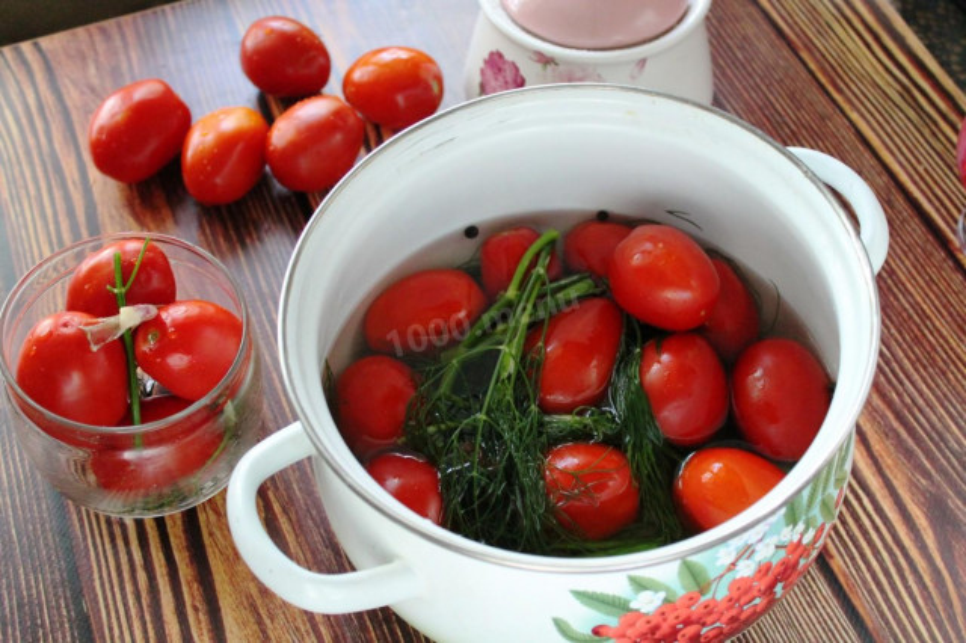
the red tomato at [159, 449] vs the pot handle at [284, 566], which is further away the red tomato
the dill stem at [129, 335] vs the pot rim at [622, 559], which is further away the dill stem
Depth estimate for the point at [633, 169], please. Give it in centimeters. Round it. 70 cm from the camera.
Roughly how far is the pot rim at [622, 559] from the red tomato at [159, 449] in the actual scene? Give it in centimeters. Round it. 22 cm or so.
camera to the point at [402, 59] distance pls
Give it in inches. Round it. Maybe 32 in.
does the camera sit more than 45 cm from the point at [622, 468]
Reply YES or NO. YES.
